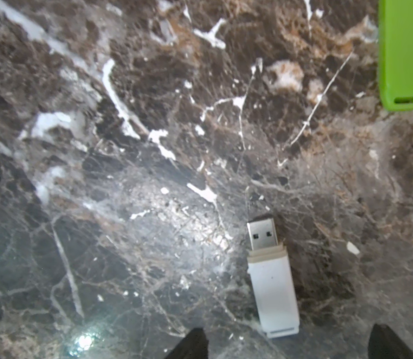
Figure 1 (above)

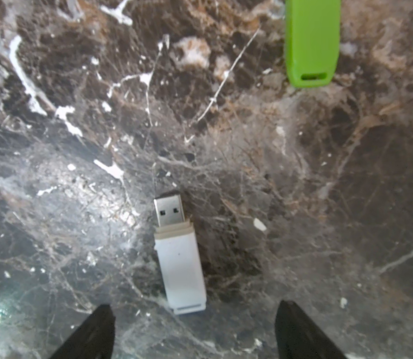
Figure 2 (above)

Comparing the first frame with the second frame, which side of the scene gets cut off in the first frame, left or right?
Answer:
right
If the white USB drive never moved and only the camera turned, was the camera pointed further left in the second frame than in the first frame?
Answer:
no
